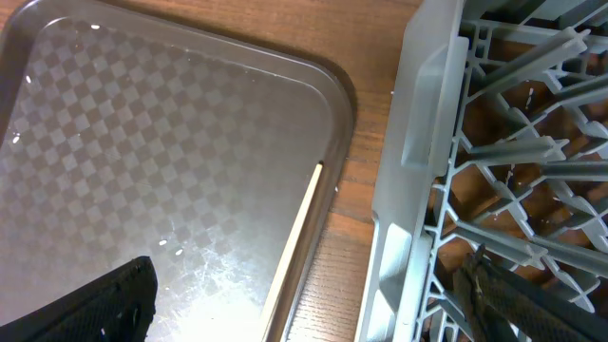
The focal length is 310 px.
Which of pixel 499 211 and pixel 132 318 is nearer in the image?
pixel 132 318

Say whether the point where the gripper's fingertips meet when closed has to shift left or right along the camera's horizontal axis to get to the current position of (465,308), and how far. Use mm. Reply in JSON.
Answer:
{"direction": "right", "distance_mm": 47}

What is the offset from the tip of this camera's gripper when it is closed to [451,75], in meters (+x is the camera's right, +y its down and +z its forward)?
(0.069, -0.078, 0.045)

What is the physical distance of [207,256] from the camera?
0.249 m

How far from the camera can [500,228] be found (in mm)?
228

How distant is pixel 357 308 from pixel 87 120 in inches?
10.67

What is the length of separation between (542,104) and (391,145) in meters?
0.118

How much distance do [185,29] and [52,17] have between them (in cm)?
12.1

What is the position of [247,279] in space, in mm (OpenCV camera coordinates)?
(-43, 88, 246)

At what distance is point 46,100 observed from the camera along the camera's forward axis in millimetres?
262

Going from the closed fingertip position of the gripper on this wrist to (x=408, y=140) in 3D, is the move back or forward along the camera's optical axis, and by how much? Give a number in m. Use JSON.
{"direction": "forward", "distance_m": 0.080}

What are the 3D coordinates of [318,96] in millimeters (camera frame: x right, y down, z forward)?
(14, -58, 243)

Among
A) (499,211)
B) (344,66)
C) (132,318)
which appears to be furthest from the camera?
(344,66)

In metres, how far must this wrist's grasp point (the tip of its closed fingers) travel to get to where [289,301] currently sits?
0.163

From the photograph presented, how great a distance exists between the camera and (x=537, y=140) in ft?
0.495

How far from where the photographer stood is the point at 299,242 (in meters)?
0.243

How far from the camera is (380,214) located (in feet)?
0.690

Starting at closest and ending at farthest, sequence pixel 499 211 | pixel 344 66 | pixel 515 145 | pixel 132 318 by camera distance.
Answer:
pixel 132 318 → pixel 515 145 → pixel 499 211 → pixel 344 66

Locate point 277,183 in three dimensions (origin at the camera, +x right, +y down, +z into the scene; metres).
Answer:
(-0.018, 0.011, 0.245)

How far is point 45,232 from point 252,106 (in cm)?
20.8

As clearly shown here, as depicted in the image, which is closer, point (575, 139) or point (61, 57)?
point (575, 139)

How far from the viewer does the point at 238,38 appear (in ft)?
0.822

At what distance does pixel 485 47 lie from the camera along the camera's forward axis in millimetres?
214

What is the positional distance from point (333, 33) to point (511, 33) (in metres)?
0.127

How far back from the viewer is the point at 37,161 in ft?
0.860

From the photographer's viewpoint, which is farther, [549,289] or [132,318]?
[549,289]

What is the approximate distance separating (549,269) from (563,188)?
0.197 ft
